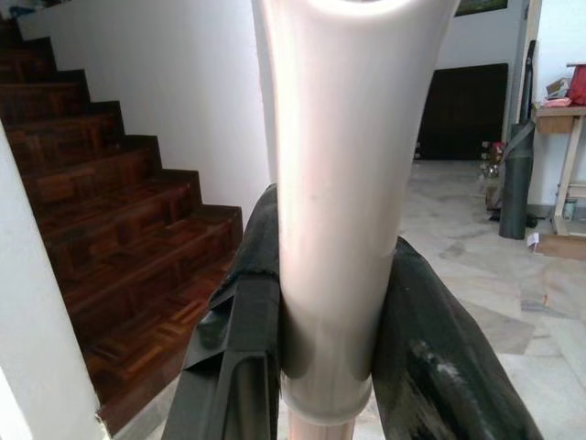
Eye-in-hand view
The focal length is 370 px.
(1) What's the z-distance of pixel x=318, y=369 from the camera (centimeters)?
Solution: 7.5 centimeters
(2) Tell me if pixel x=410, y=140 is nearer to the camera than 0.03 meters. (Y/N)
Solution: N
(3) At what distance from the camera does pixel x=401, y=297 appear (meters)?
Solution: 0.066 meters
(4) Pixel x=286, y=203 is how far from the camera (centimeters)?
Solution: 6.2 centimeters
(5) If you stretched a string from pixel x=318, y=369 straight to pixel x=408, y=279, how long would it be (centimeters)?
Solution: 2.6 centimeters
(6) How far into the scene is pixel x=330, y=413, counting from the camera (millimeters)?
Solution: 83 millimeters
